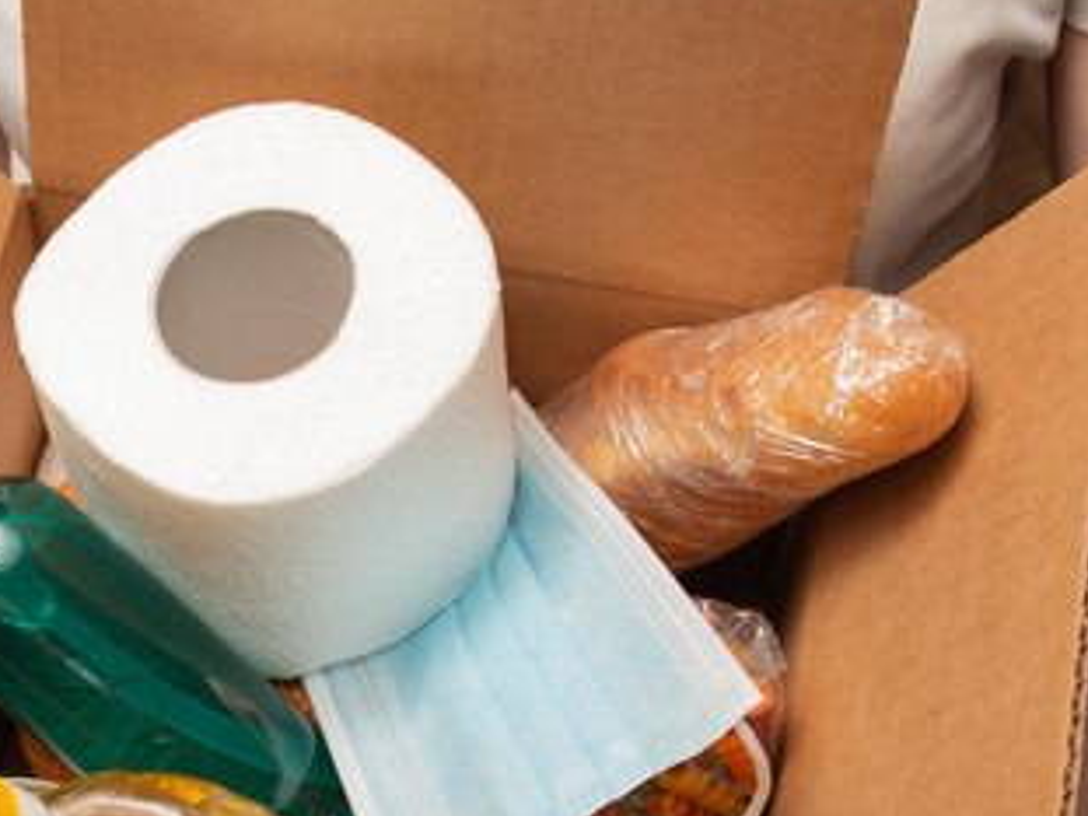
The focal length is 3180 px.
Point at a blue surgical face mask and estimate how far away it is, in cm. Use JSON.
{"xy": [526, 698], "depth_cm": 75.8}
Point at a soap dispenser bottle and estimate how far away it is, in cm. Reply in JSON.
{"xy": [68, 621], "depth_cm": 77.0}
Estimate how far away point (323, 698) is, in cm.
78.0
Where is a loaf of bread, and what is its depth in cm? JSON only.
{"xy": [757, 415], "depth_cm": 74.4}
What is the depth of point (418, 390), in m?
0.699
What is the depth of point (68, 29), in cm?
78.7
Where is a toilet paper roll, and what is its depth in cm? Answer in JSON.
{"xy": [281, 379], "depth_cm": 70.4}
